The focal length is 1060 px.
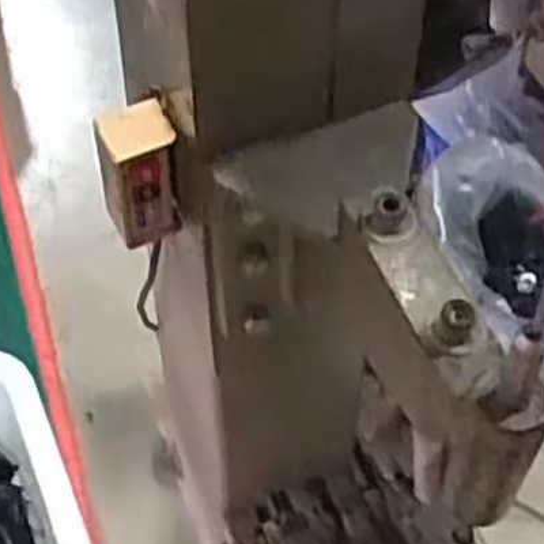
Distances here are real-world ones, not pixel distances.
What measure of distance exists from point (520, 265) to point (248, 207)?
175 mm

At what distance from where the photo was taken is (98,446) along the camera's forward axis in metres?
1.295

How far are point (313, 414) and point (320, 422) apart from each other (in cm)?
2.2

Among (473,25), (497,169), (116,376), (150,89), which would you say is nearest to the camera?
(497,169)

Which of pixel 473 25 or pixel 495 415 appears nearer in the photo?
pixel 495 415

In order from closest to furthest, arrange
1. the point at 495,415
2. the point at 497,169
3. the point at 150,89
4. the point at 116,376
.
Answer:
the point at 495,415, the point at 497,169, the point at 150,89, the point at 116,376

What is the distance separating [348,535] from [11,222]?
741 millimetres

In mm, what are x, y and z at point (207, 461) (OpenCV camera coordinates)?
(-71, 205, 1173)

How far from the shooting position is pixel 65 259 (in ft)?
4.859

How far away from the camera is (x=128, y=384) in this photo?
142.6 cm

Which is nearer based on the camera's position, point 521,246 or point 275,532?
point 521,246

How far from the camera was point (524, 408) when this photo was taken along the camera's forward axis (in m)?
0.525

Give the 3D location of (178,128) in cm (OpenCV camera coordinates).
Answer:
(-6.1, -9.4, 68.9)

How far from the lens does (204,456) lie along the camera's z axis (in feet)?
3.871

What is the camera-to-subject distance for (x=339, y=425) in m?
1.103

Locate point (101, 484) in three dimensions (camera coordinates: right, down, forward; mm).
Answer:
(-204, 253, 1276)

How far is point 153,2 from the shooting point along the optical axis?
2.106 ft

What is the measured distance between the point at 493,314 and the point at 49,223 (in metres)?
0.977

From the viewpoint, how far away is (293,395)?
103.1 cm

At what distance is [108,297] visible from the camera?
1.489 metres

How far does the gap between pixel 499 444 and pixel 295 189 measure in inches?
8.59

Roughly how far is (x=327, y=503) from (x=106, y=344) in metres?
0.398

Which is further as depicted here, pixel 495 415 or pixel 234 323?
pixel 234 323
